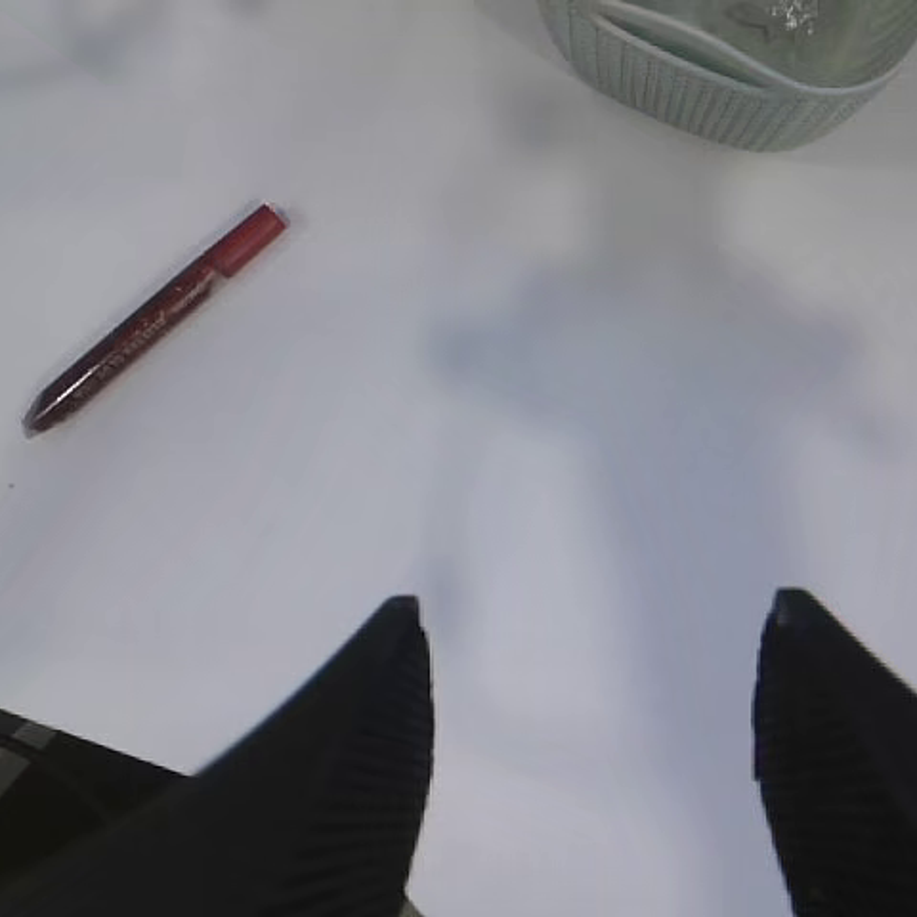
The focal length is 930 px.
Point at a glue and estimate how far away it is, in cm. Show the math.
Location: (157, 321)
Endpoints: (25, 429), (277, 212)
Size in the image = √((277 - 25)² + (429 - 212)²) = 333 px
Real size ≈ 13.0 cm
Distance from the camera = focal length × real size / size in the image = 930 × 13.0 / 333 = 36.3 cm
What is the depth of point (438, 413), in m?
0.39
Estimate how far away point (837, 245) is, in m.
0.41
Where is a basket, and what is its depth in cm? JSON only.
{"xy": [721, 86], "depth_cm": 33.7}
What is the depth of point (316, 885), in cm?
7.4
